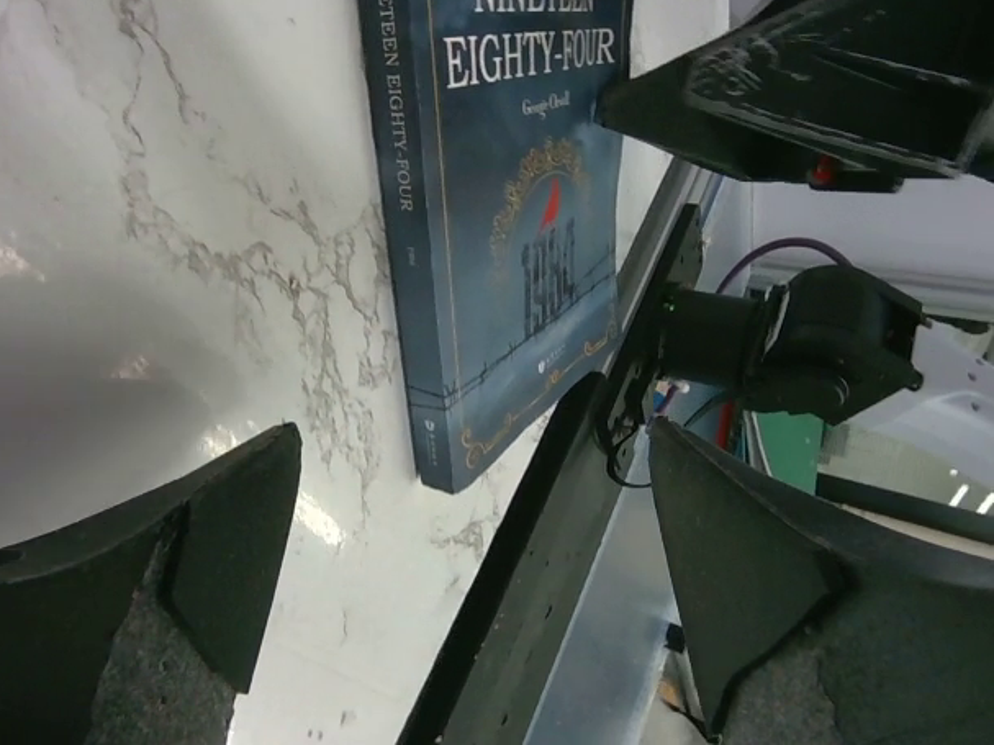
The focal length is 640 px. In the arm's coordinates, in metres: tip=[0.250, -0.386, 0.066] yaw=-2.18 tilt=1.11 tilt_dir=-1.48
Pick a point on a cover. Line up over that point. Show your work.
Cover: at (493, 56)
Going straight down, the gripper lands at: (303, 392)
Offset right in the picture: about 0.063 m
Offset up in the picture: about 0.094 m
Picture right, in the arm's axes = (cos(yaw), sin(yaw)) = (cos(-2.18), sin(-2.18)) = (-0.572, -0.820)
Picture up, in the arm's axes = (-sin(yaw), cos(yaw)) = (0.820, -0.572)
Move = offset right * picture right + offset up * picture up = 0.063 * (-0.572, -0.820) + 0.094 * (0.820, -0.572) = (0.041, -0.105) m
Goal = tip + move = (0.250, -0.386) + (0.041, -0.105) = (0.291, -0.491) m
Distance to move = sqrt(0.041^2 + (-0.105)^2) = 0.113 m
Lined up before moving (within 0.02 m)? 0.113 >= 0.02, so no
